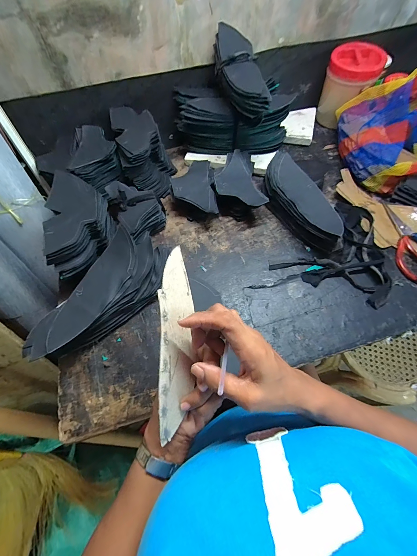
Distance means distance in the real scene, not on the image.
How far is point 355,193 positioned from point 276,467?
55.2 centimetres

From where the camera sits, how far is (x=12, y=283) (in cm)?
50.4

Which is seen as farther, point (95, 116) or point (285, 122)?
point (285, 122)

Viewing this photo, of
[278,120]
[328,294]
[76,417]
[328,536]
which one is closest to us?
[328,536]

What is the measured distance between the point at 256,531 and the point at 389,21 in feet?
3.22

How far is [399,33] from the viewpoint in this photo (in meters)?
0.65

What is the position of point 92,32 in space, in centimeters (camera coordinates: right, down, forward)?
(-23.0, -48.6, 48.5)

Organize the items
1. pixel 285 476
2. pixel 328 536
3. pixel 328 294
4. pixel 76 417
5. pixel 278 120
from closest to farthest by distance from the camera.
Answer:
pixel 328 536 → pixel 285 476 → pixel 76 417 → pixel 328 294 → pixel 278 120

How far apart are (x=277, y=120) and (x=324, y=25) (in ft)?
0.88

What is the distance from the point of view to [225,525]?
7.05 inches

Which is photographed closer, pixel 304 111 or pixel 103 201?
pixel 103 201

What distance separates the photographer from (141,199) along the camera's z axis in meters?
0.50

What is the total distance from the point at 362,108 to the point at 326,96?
10.2 cm

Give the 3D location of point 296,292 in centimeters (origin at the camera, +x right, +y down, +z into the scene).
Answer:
(16.3, 2.7, 45.3)

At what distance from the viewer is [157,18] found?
0.49 meters

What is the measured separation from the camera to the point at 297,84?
2.171 feet

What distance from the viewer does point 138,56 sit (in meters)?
0.54

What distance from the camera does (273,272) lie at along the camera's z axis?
1.564 ft

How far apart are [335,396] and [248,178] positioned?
0.43 m

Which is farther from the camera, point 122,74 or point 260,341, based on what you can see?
point 122,74

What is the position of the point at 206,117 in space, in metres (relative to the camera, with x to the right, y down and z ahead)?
(-0.004, -0.352, 0.536)

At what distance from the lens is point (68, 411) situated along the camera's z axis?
1.227 feet

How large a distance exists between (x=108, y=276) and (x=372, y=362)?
0.74 metres
